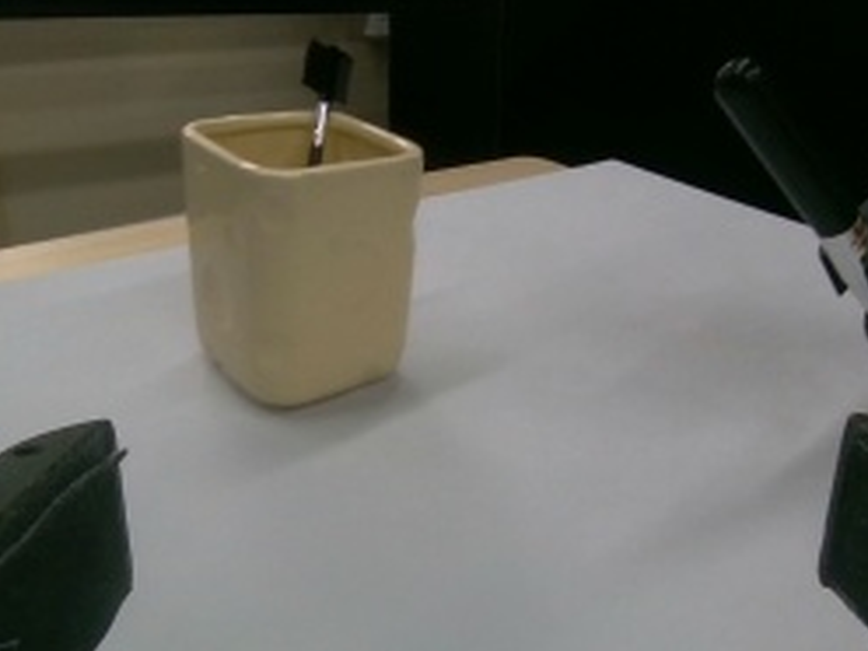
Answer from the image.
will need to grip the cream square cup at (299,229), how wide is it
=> 9.6 cm
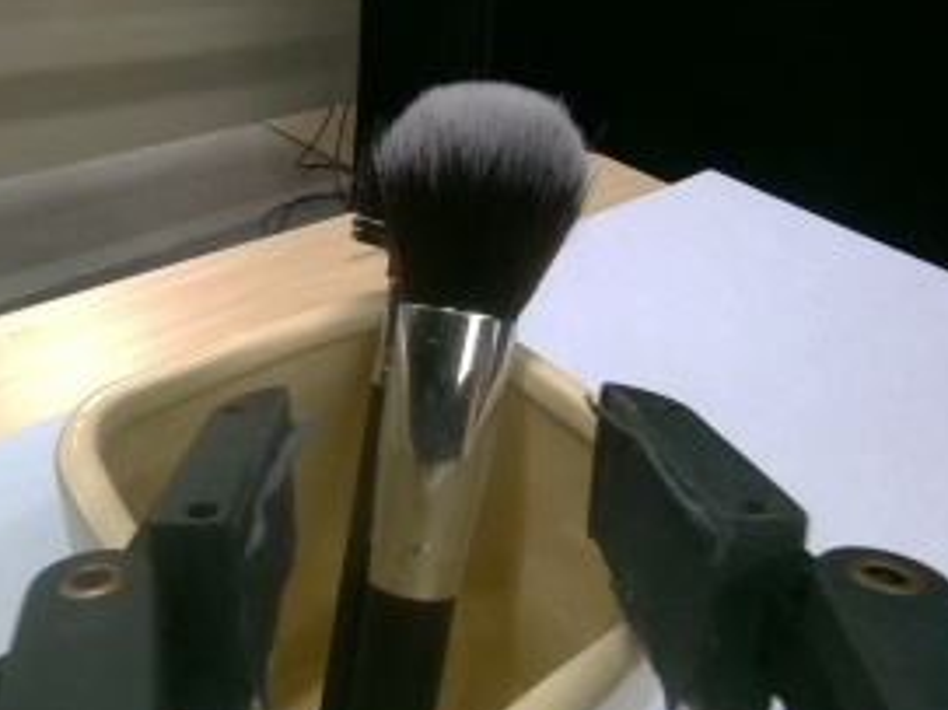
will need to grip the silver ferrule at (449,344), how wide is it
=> 1.8 cm
